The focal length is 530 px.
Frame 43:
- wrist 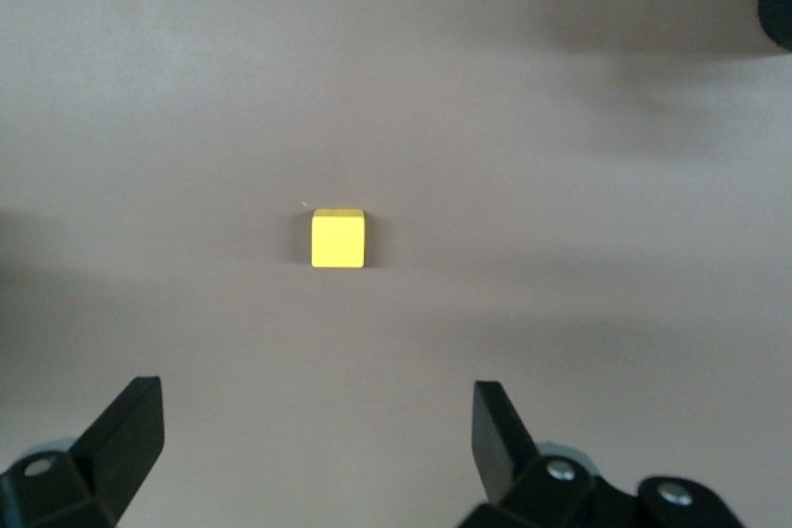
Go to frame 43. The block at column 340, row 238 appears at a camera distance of 50.4 centimetres.
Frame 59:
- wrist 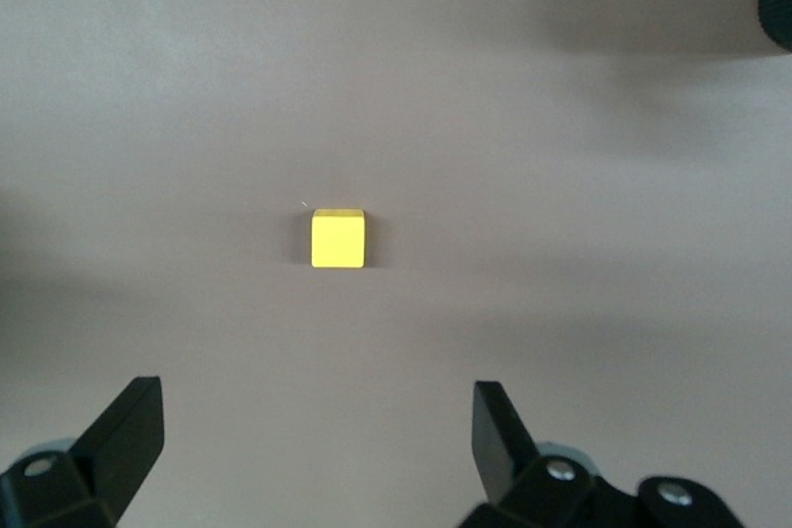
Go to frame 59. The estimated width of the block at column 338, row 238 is 4.9 centimetres.
